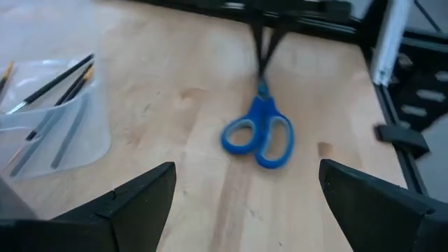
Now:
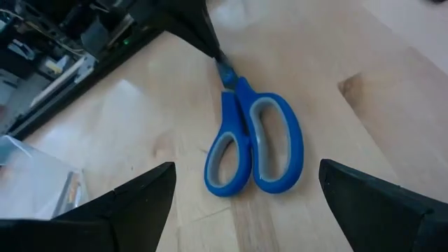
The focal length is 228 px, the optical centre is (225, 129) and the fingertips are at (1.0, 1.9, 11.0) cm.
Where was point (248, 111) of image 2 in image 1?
[269, 118]
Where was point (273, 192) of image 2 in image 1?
[263, 165]
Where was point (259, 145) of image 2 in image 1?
[268, 140]
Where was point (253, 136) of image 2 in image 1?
[266, 133]
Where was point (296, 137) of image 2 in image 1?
[291, 146]
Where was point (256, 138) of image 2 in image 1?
[268, 136]
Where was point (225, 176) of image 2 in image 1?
[233, 140]
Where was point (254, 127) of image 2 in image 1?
[269, 129]
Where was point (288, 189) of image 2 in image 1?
[274, 168]
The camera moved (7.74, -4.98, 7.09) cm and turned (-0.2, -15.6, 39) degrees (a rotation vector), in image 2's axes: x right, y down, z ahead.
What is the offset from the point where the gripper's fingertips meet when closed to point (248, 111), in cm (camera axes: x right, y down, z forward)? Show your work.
In image 1: (269, 118)
Lens distortion: small
Without the rotation = (269, 118) rotated by (0.2, 15.6, -39) degrees = (314, 67)
Shift in x = 314 - 248 = 66 px
Pixels from centre = 314 - 225 = 89 px
Depth = (focal length * move right - pixels from centre * move ahead) / shift = (228 * 7.74 - 89 * 7.09) / 66 = (1764.72 - 631.01) / 66 = 1133.71 / 66 = 17.2 cm
Right of the camera = (x - centre x) * depth / focal length = (248 - 225) * 17.2 / 228 = 1.7 cm
Down from the camera = (y - centre y) * depth / focal length = (111 - 129) * 17.2 / 228 = -1.4 cm
Offset = (right, down, depth) - fingertips = (1.7, -1.4, 17.2) - (1.0, 1.9, 11.0) = (0.7, -3.3, 6.2) cm
Between the fingers? no
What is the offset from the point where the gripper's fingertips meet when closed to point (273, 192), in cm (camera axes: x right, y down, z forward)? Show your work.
In image 1: (263, 165)
Lens distortion: small
Without the rotation = (263, 165) rotated by (0.2, 15.6, -39) degrees = (343, 111)
Shift in y = 111 - 192 = -81 px
Pixels from centre = 111 - 129 = -18 px
Depth = (focal length * move down - pixels from centre * move ahead) / shift = (228 * (-4.98) - (-18) * 7.09) / (-81) = (-1135.44 - (-127.62)) / (-81) = -1007.82 / (-81) = 12.4 cm
Right of the camera = (x - centre x) * depth / focal length = (273 - 225) * 12.4 / 228 = 2.6 cm
Down from the camera = (y - centre y) * depth / focal length = (192 - 129) * 12.4 / 228 = 3.4 cm
Offset = (right, down, depth) - fingertips = (2.6, 3.4, 12.4) - (1.0, 1.9, 11.0) = (1.6, 1.5, 1.4) cm
Between the fingers? no
